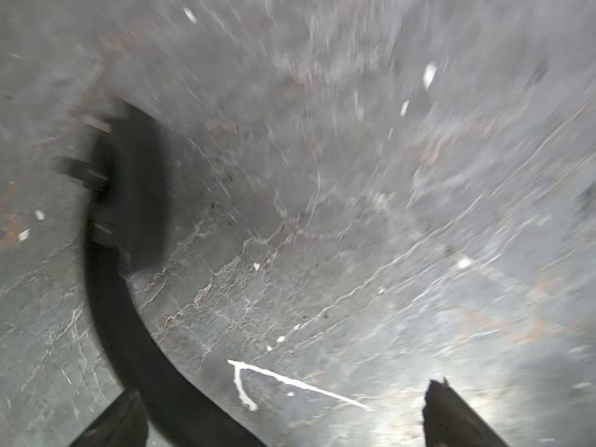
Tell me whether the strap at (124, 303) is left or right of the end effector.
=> left
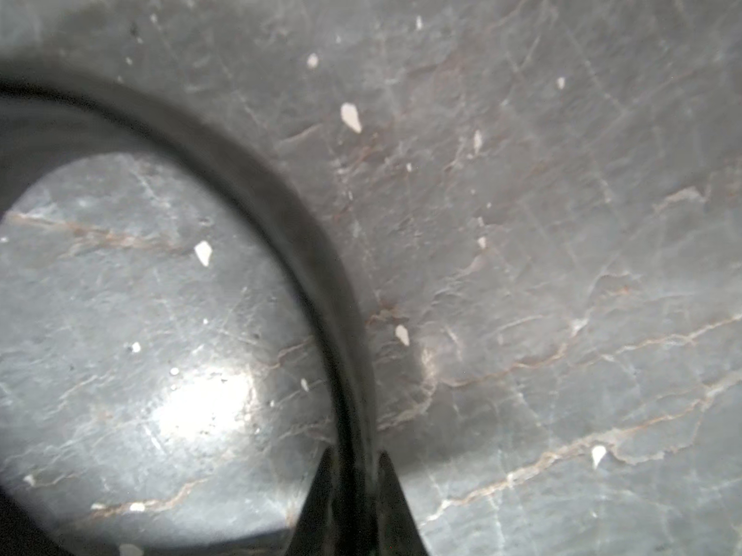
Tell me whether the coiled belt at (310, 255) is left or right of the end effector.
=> left
